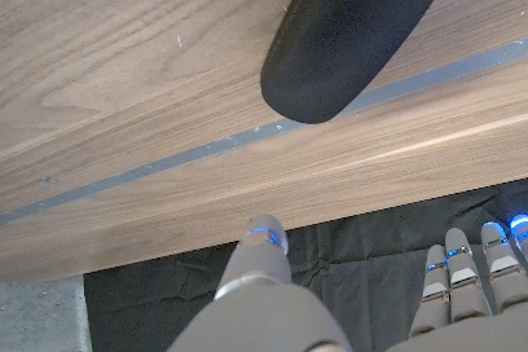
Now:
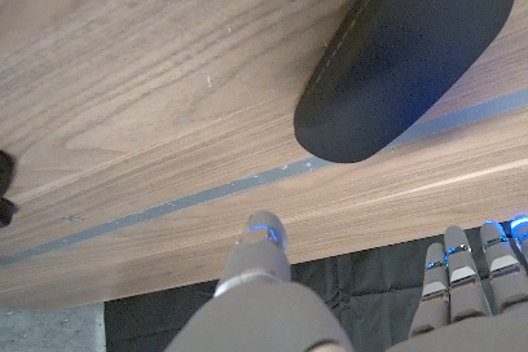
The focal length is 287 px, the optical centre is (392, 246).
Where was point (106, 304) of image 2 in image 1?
[86, 276]
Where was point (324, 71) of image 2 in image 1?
[283, 33]
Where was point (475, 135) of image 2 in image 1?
[432, 100]
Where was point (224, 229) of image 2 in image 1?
[202, 194]
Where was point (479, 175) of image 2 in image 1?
[441, 141]
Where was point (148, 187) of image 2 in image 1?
[124, 147]
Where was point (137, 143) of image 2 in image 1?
[113, 101]
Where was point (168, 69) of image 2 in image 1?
[140, 28]
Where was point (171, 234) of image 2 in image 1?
[150, 199]
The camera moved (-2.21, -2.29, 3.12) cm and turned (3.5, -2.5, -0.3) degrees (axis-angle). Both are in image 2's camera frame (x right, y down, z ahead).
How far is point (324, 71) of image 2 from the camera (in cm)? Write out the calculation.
Same point in image 1: (283, 33)
Lens distortion: small, but non-square pixels can throw off triangulation
Depth ≈ 16.6 cm
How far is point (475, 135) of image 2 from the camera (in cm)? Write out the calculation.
Same point in image 1: (432, 100)
Lens distortion: small, but non-square pixels can throw off triangulation
Depth ≈ 26.1 cm
